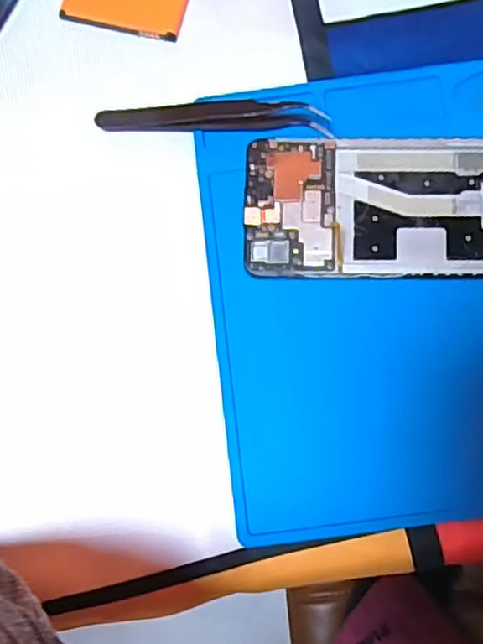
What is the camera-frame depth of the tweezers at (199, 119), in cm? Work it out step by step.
Edges: (96, 114), (329, 119)
Actual size parallel to the image plane ≈ 11.6 cm
Size in pixels = √((329 - 96)² + (119 - 114)²) = 233 px
Focal length ≈ 620 px
Distance from the camera = focal length × actual size / size in pixels = 620 × 11.6 / 233 = 30.9 cm
